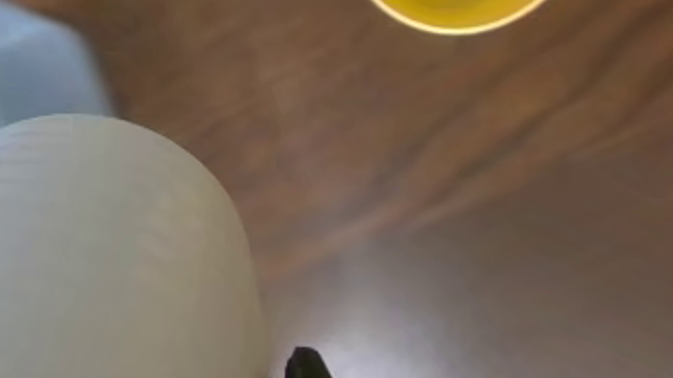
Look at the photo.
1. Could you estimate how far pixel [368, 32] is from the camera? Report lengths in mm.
290 mm.
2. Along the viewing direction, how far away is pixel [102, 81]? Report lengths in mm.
304 mm.
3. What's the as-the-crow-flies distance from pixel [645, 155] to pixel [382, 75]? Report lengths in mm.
112 mm.
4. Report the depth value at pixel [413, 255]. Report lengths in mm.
304 mm.
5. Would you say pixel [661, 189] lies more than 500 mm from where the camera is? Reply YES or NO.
NO.
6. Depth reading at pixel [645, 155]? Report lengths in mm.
289 mm.
